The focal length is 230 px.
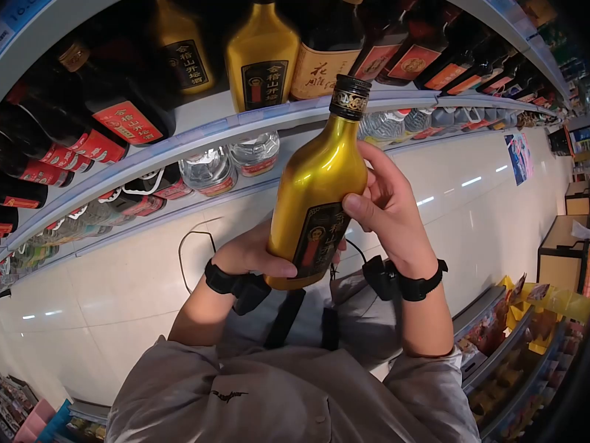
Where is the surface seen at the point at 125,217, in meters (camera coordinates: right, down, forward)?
(-0.496, -0.011, 0.533)

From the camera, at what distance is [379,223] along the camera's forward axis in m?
0.200

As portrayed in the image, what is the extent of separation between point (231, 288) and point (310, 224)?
7.03 inches

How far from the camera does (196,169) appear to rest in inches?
23.08

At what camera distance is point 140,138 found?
26.4cm

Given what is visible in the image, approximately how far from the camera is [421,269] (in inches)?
8.97

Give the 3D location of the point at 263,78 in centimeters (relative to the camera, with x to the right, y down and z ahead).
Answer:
(-3.4, -17.1, 23.1)

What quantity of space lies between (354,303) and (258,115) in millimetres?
381

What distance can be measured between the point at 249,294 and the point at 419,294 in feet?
0.748

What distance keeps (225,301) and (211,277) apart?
0.059m

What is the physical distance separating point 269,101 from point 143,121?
7.02 inches

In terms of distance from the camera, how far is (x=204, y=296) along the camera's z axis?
31.6 centimetres

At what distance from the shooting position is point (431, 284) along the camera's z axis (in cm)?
23.5

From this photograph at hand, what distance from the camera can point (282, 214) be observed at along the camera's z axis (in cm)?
21.1

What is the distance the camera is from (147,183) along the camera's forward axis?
1.393ft

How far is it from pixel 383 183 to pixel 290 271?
0.130 m

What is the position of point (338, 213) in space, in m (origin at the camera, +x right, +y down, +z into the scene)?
(0.041, -0.007, 0.209)

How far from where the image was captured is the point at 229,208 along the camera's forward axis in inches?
31.08
